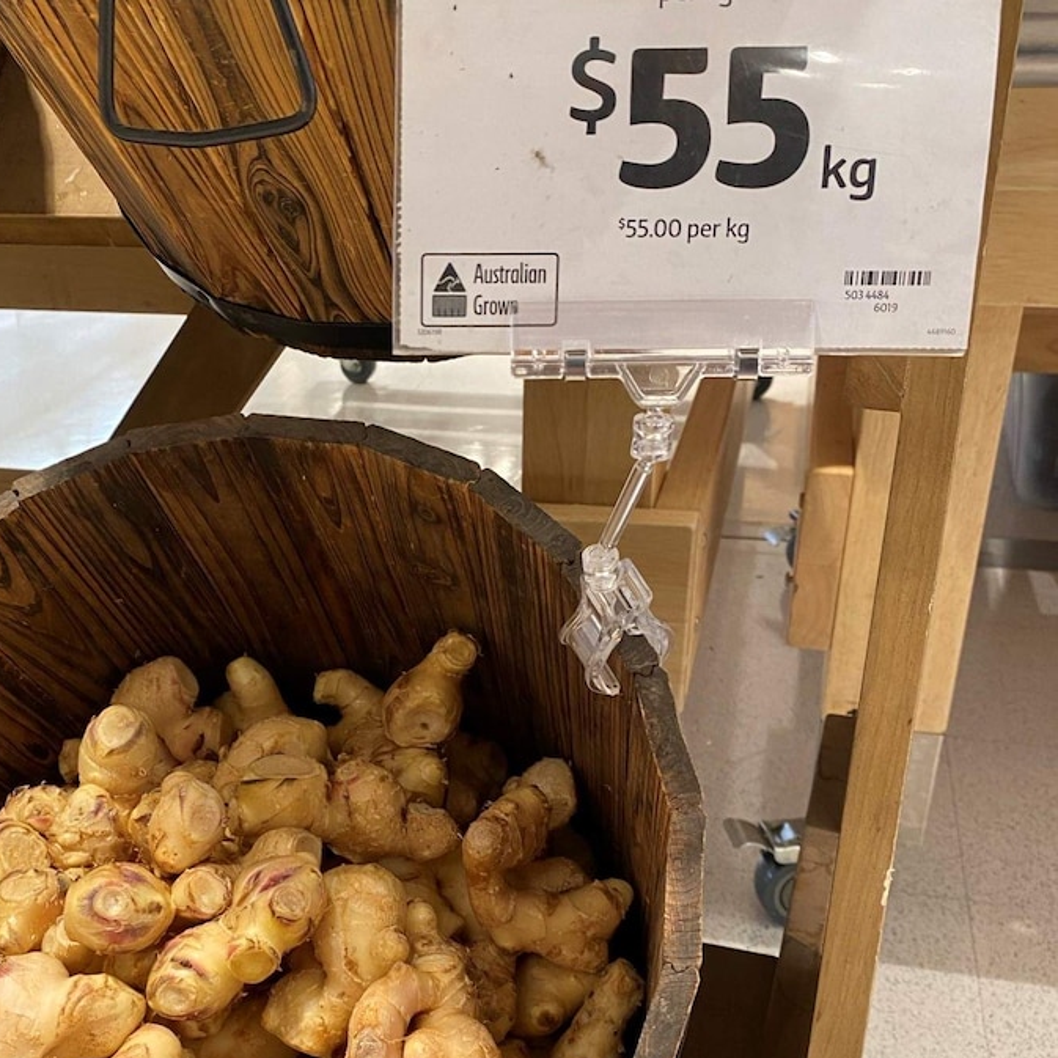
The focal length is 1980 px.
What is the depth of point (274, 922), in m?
0.79
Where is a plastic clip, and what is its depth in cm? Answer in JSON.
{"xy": [617, 574], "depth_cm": 74.9}
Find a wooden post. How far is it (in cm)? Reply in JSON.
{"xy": [862, 877], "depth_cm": 80.0}
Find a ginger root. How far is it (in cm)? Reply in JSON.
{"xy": [24, 1055], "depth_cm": 77.2}
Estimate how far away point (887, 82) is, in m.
0.64
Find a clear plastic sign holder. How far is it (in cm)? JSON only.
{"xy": [653, 436], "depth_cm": 72.3}
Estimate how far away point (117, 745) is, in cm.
87.1
